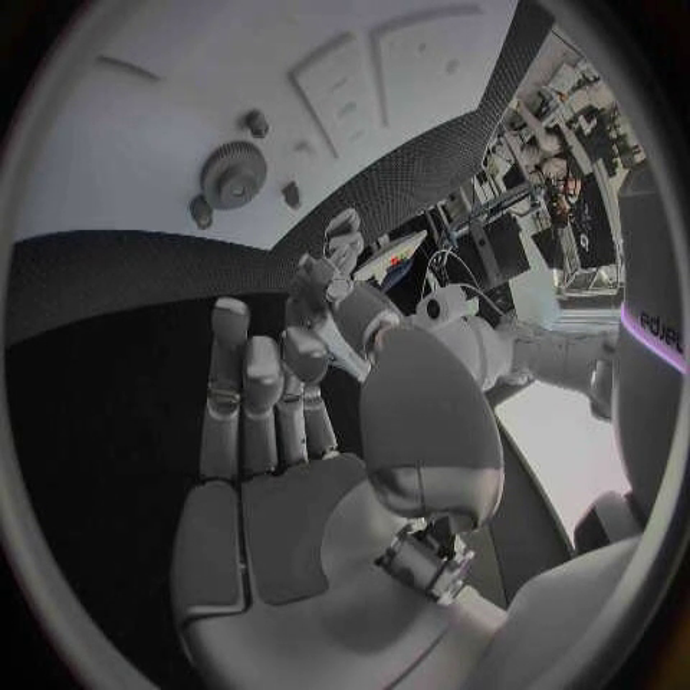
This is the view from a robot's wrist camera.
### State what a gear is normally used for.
A gear is used to transmit rotation and torque between moving parts.

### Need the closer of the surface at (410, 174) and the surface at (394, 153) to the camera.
surface at (394, 153)

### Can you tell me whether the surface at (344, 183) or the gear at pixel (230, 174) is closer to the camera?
gear at pixel (230, 174)

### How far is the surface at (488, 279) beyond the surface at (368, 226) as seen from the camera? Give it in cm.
48.6

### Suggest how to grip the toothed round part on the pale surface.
Grip its outer rim gently.

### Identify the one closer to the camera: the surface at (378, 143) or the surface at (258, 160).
surface at (258, 160)

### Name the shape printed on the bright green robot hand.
The robot hand is grey, not green.

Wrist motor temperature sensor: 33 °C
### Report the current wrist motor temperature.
The wrist motor temperature is 33 °C.

